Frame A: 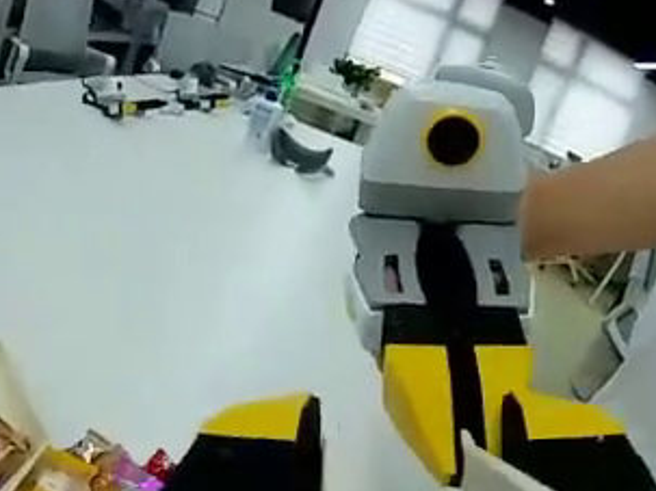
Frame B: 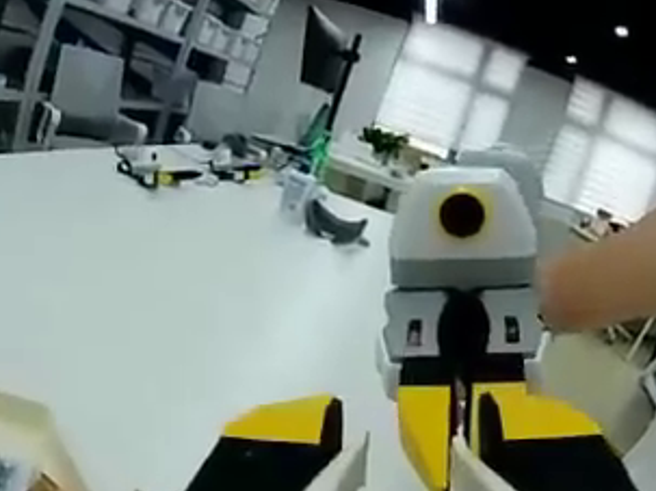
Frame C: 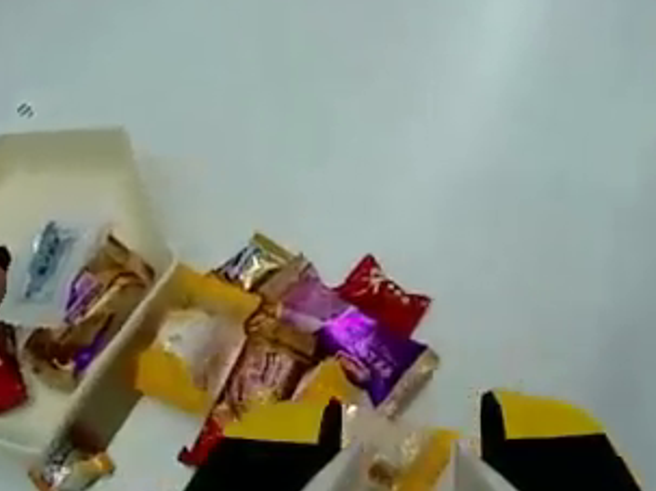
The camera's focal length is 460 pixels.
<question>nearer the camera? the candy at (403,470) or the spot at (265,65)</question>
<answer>the candy at (403,470)</answer>
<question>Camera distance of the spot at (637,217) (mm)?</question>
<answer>268 mm</answer>
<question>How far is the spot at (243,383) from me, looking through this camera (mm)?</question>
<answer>197 mm</answer>
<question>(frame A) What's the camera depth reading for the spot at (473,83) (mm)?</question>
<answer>221 mm</answer>
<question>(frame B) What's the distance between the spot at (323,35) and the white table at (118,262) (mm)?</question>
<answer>1641 mm</answer>
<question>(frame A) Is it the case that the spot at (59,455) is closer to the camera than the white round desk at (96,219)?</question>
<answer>yes</answer>
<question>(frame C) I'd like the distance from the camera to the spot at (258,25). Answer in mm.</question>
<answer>400 mm</answer>
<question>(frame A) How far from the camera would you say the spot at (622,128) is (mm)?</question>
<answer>4818 mm</answer>
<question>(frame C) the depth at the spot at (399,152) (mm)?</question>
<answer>300 mm</answer>
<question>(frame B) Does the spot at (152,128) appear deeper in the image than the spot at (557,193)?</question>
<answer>no</answer>
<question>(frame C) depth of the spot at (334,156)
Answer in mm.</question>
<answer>295 mm</answer>
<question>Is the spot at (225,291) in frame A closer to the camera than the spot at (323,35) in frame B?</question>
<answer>yes</answer>
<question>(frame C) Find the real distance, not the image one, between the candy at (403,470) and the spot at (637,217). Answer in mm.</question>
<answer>237 mm</answer>
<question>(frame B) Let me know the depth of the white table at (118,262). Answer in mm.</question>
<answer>716 mm</answer>
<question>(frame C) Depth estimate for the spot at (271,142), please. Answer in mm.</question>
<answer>303 mm</answer>
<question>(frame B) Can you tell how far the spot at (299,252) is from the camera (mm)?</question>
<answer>1092 mm</answer>
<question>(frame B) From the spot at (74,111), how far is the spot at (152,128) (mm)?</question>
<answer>1194 mm</answer>
